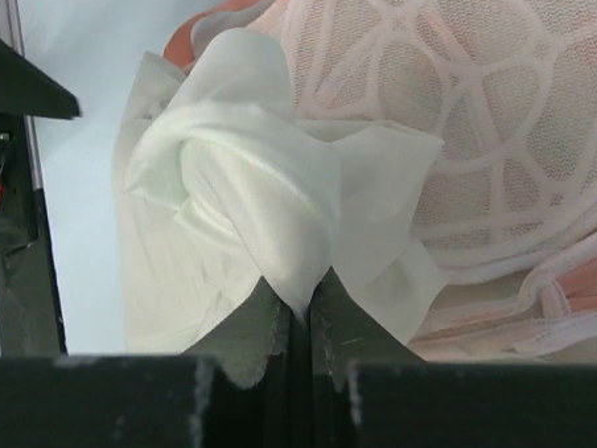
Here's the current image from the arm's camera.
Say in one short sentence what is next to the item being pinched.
A pale peach mesh fabric with a white pattern is next to the pinched white cloth.
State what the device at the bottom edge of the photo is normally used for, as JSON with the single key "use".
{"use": "gripping and picking up objects"}
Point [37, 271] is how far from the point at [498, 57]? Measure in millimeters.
424 mm.
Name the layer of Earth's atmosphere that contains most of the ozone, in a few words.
The stratosphere
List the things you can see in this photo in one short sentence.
There is a white cloth, a pale peach mesh fabric with a white pattern, a black gripper, and some dark objects at the left edge of a pale surface.
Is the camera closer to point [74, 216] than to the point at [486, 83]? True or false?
False.
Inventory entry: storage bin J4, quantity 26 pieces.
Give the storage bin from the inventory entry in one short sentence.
The storage bin is J4.
